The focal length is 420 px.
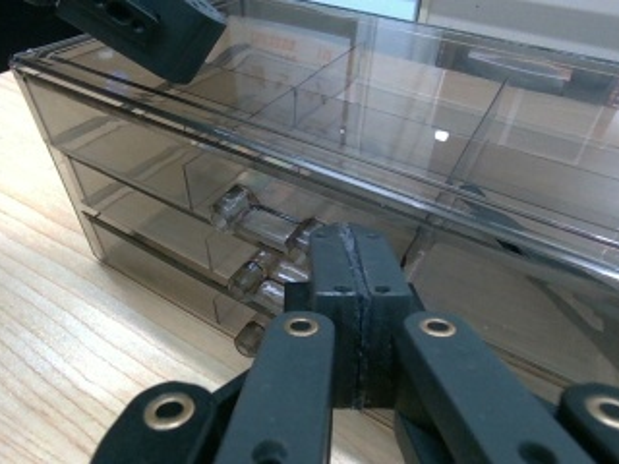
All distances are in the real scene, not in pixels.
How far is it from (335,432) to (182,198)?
10.4 cm

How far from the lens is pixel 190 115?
0.127m

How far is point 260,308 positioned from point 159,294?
0.242ft

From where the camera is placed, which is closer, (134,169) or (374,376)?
(374,376)

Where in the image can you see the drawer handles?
(258,219)

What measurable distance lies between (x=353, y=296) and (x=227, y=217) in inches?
2.83

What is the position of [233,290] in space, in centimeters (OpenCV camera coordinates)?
(-2.7, 2.1, 15.0)

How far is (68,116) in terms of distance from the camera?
151 mm

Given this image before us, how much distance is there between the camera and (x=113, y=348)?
181 mm

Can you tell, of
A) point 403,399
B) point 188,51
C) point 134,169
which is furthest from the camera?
point 134,169

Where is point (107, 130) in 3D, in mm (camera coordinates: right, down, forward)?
(-70, -35, 145)

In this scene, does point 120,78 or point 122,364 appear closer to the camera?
point 120,78

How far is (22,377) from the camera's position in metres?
0.170

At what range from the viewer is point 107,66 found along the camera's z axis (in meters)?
0.149

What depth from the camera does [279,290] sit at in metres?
0.134

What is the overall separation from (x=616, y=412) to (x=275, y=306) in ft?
0.330

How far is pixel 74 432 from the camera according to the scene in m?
0.156

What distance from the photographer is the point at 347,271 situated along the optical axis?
0.274 ft
